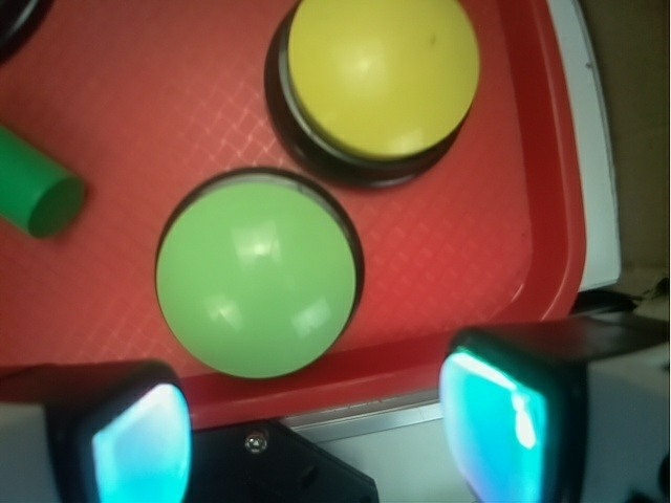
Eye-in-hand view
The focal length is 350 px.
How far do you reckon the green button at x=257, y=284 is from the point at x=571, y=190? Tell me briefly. As the crow flies, the green button at x=257, y=284 to the point at x=571, y=190 is 14.7 cm.
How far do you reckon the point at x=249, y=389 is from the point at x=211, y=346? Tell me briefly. As the crow flies, the point at x=249, y=389 to the point at x=211, y=346 is 3.7 cm.
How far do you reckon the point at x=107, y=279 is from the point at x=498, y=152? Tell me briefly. As the crow flies, the point at x=107, y=279 to the point at x=498, y=152 is 19.0 cm.
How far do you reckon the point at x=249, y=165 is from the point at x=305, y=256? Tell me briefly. As the crow flies, the point at x=249, y=165 to the point at x=305, y=256 is 5.6 cm.
